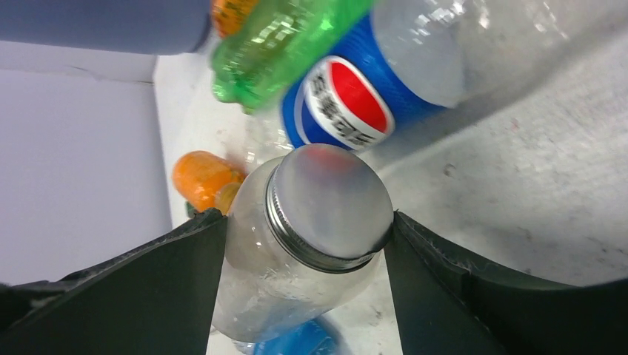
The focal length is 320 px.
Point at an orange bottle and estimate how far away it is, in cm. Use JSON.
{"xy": [208, 179], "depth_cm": 34.3}
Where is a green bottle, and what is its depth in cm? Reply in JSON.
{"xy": [293, 29], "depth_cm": 18.5}
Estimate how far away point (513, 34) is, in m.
0.132
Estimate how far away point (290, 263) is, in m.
0.117
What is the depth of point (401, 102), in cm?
12.8
